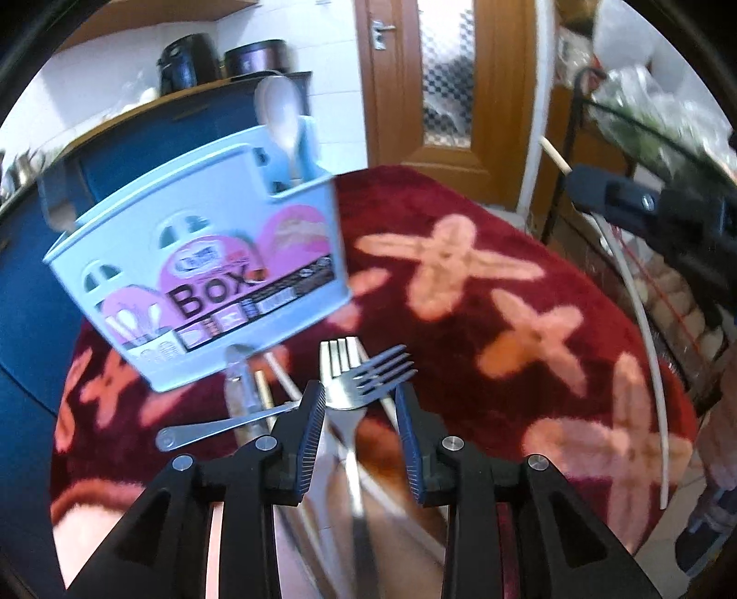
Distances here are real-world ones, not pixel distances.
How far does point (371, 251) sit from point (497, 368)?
0.529ft

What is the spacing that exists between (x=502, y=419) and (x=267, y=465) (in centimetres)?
13.2

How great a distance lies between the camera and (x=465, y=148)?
4.094 feet

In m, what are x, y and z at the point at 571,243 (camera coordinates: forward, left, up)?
(0.355, -0.334, 0.115)

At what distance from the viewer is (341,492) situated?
4.87 inches

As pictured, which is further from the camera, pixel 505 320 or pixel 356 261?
pixel 356 261

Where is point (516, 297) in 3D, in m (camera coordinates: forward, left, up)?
(0.206, -0.124, 0.014)

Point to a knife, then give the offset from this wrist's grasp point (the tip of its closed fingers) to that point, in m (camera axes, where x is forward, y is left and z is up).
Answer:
(240, 383), offset (0.039, 0.080, -0.009)

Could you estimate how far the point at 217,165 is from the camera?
0.112 metres

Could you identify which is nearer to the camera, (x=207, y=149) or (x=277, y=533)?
(x=277, y=533)

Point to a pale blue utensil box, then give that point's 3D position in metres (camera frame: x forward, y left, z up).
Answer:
[198,277], at (0.142, 0.093, 0.022)

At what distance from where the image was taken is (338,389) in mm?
162

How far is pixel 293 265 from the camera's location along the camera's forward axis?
0.582 ft

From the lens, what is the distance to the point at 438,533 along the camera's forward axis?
0.106 m

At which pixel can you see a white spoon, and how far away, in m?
[279,115], 0.151 m

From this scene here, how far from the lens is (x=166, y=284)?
13.3 cm

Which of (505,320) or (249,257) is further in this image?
(505,320)

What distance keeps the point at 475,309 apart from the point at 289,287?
135 mm

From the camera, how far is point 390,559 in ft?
0.322

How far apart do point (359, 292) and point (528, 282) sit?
14.9cm

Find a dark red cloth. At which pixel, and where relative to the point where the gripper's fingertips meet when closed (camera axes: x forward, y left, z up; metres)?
(530, 286), offset (0.083, -0.145, 0.060)
